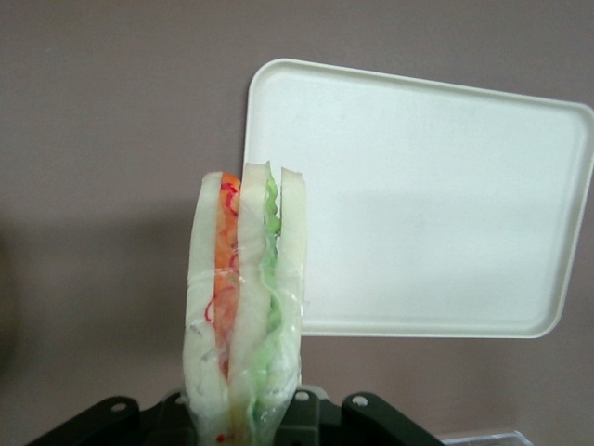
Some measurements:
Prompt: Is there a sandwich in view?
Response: Yes

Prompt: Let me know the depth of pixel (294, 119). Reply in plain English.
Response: From the look of it, pixel (294, 119) is 351 millimeters from the camera.

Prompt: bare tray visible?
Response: Yes

